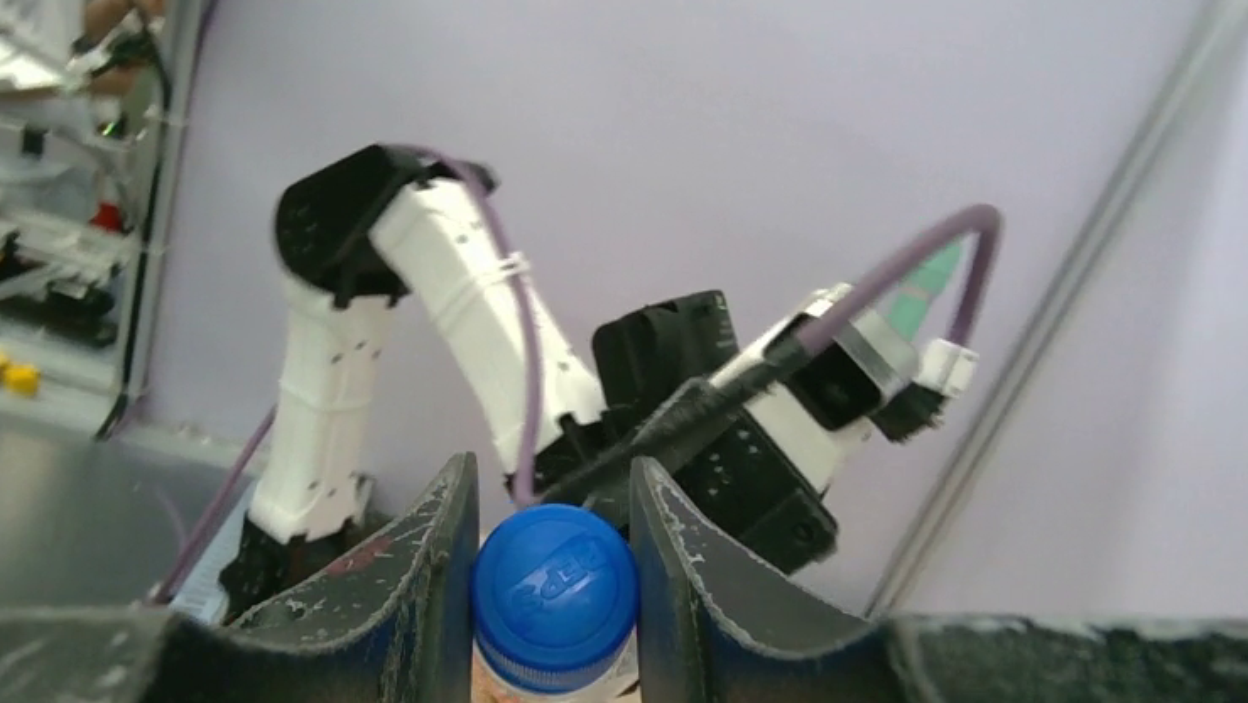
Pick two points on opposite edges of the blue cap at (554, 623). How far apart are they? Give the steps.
Physical span ≈ 3.0 cm
Edge pixels: (554, 504), (554, 693)
Span in the image = 693 − 504 = 189 px
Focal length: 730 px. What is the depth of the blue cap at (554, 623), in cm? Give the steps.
Distance from the camera = focal length × physical span ÷ span in the image = 730 × 3.0 ÷ 189 = 11.6 cm
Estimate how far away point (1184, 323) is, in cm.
74.2
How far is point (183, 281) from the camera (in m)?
0.81
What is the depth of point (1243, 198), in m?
0.72
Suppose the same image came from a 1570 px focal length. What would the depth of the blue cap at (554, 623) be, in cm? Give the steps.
Distance from the camera = focal length × physical span ÷ span in the image = 1570 × 3.0 ÷ 189 = 24.9 cm
